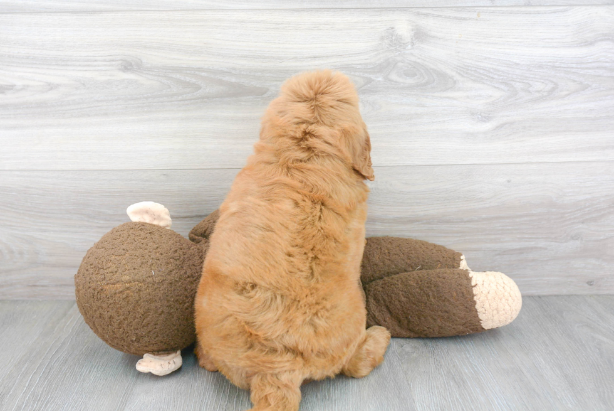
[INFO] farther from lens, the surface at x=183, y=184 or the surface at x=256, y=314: The surface at x=183, y=184
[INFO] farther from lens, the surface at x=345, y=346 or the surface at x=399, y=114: The surface at x=399, y=114
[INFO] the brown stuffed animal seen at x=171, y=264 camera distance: 72.2 centimeters
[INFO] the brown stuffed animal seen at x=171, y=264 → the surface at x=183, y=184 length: 15.9 centimeters
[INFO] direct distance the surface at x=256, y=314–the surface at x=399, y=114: 34.7 centimeters
